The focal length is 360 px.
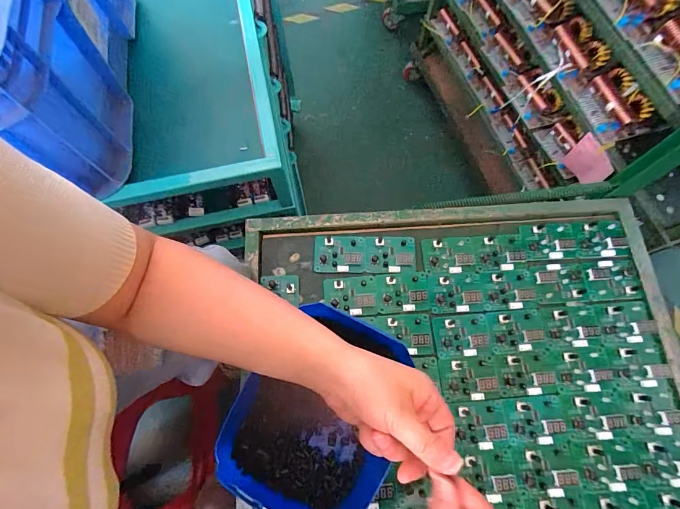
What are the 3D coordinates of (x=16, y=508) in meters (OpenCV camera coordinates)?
(-0.177, 0.139, 0.196)

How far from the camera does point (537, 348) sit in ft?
1.495

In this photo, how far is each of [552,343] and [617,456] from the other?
0.136 meters

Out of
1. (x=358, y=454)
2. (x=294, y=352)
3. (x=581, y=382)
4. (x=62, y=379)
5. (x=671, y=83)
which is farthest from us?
(x=671, y=83)

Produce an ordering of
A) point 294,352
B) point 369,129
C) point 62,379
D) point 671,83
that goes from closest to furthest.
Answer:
point 62,379 < point 294,352 < point 671,83 < point 369,129

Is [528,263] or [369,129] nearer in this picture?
[528,263]

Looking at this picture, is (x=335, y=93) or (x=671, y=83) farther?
(x=335, y=93)

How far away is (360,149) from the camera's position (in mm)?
1328

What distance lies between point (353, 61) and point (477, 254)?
1172 millimetres

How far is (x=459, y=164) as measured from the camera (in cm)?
123.1

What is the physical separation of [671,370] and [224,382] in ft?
2.439

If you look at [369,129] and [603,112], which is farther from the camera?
[369,129]

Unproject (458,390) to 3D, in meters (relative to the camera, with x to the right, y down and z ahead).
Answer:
(0.146, 0.167, 0.442)

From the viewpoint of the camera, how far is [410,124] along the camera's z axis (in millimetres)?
1230

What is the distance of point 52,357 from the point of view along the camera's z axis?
22.2cm

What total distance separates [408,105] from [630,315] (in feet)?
3.215

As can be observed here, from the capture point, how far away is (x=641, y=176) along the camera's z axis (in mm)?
476

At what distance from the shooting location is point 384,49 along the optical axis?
4.300 ft

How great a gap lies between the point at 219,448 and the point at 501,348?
0.347 metres

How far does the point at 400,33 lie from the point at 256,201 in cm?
104.1

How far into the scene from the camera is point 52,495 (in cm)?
21.8

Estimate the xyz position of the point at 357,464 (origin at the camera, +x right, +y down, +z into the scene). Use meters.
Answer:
(0.019, 0.232, 0.396)

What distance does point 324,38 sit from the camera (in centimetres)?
138.3
